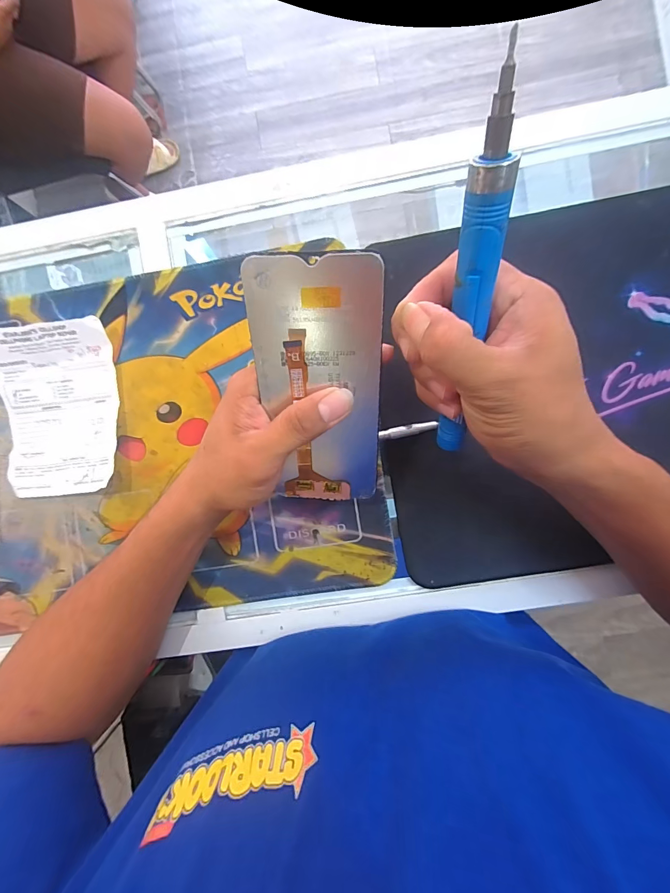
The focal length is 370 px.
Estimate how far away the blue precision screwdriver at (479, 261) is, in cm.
18.8
